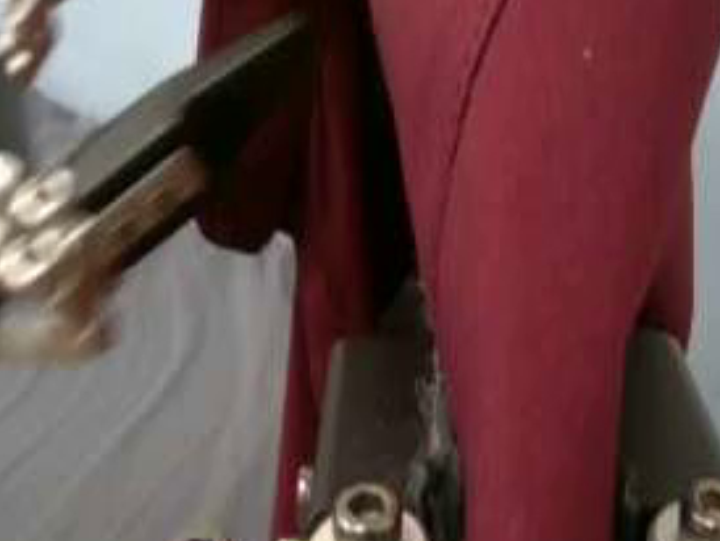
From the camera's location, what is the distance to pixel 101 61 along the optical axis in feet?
3.662

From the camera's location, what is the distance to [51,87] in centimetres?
120.0

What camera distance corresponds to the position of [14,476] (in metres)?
0.777

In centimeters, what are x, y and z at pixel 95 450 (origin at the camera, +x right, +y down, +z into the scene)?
(-24.1, 12.4, 79.2)

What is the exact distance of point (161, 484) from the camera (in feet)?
2.519

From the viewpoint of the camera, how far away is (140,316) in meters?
0.898

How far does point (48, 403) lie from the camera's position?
2.721 ft

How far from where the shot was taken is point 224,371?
2.806 feet

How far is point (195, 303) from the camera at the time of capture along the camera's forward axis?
3.002 feet

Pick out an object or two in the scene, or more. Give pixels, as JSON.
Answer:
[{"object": "shirt", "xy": [563, 95]}]
